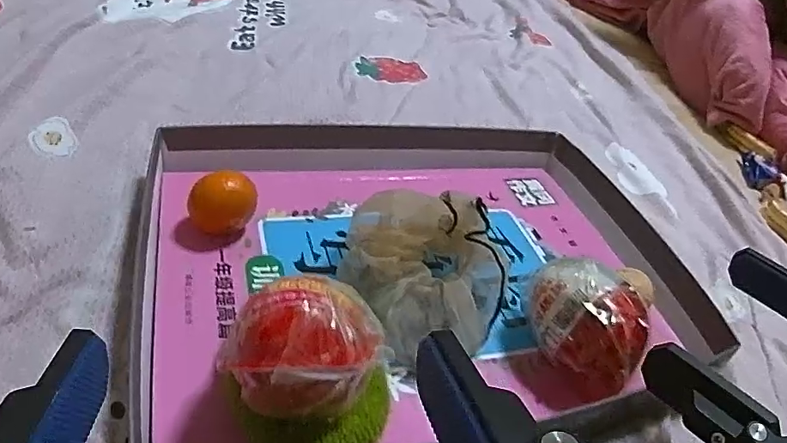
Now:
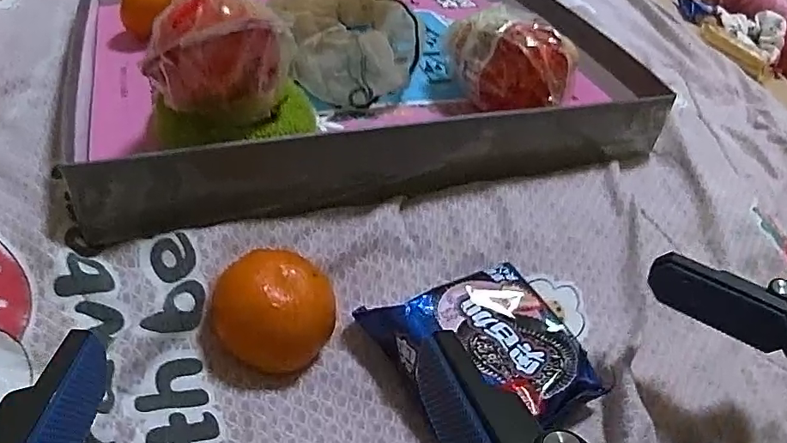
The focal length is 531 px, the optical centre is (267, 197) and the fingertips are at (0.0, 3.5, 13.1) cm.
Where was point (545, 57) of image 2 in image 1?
[626, 335]
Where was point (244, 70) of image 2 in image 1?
[331, 399]
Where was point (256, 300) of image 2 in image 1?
out of view
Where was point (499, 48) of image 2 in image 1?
[582, 320]
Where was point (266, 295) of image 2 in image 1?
out of view
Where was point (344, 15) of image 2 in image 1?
[430, 251]
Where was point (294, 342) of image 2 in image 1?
out of view
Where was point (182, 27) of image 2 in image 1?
[272, 345]
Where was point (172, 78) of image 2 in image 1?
[257, 392]
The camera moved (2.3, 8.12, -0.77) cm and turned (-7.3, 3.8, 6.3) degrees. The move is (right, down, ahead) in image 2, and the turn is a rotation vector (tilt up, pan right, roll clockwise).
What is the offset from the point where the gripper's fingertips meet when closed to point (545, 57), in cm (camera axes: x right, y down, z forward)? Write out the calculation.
Same point in image 1: (626, 335)
Lens distortion: too large to triangulate
Estimated depth ≈ 20.9 cm
Right of the camera ≈ 12.5 cm
Down from the camera ≈ -6.3 cm
Offset = (right, down, depth) − fingertips = (12.5, -6.3, 20.9) − (0.0, 3.5, 13.1) = (12.5, -9.8, 7.8) cm
Is that point where the fingertips would close? no
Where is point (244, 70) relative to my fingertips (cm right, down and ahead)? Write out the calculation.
Same point in image 1: (331, 399)
Lens distortion: small
With the camera's turn undone = (331, 399) rotated by (7.3, -3.8, -6.3) degrees = (311, 318)
Parallax in y = 318 − 70 = 248 px
Pixels from centre = 318 − 197 = 121 px
Depth = (focal length × move down − pixels from centre × move ahead) ÷ parallax = (531 × 8.12 − 121 × (-0.77)) ÷ 248 = (4311.72 − (-93.17)) ÷ 248 = 4404.89 ÷ 248 = 17.8 cm
Right of the camera = (x − centre x) × depth ÷ focal length = (244 − 267) × 17.8 ÷ 531 = -0.8 cm
Down from the camera = (y − centre y) × depth ÷ focal length = (70 − 197) × 17.8 ÷ 531 = -4.3 cm
Offset = (right, down, depth) − fingertips = (-0.8, -4.3, 17.8) − (0.0, 3.5, 13.1) = (-0.8, -7.8, 4.7) cm
Is that point where the fingertips would close? no
